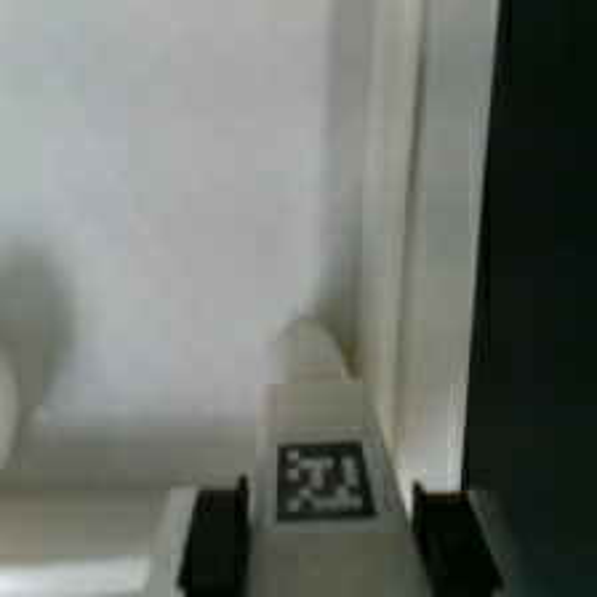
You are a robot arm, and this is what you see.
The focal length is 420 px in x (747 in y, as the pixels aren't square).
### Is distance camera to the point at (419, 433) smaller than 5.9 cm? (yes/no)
no

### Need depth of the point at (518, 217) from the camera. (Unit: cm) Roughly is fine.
Depth: 16 cm.

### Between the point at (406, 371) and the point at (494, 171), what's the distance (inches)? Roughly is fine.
My estimate is 2 in.

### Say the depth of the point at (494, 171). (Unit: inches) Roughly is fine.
The point at (494, 171) sits about 6 in away.

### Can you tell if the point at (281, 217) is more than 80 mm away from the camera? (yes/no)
yes

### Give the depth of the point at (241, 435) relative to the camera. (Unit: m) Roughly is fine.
Approximately 0.15 m.

